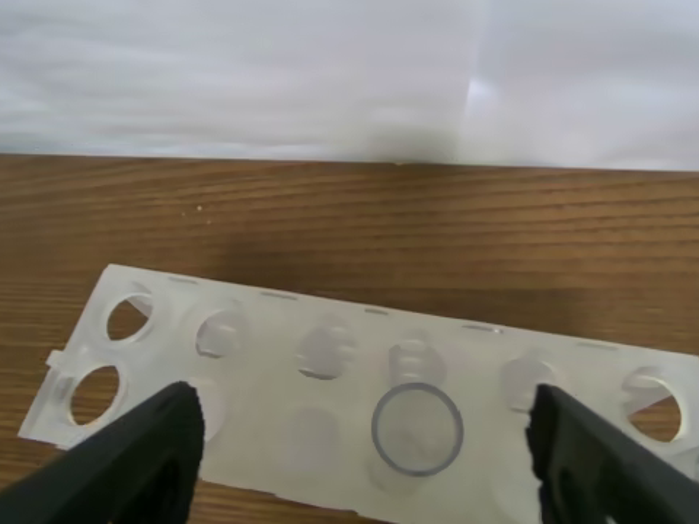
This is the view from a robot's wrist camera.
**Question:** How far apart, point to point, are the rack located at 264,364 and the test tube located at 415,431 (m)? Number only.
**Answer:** 0.046

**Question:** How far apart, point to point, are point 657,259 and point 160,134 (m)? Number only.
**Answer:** 0.286

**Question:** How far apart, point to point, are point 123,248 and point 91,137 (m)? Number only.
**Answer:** 0.080

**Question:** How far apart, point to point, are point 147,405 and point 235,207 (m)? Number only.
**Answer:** 0.203

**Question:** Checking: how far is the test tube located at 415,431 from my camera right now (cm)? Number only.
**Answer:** 12.5

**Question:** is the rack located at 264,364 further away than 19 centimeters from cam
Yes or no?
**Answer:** No

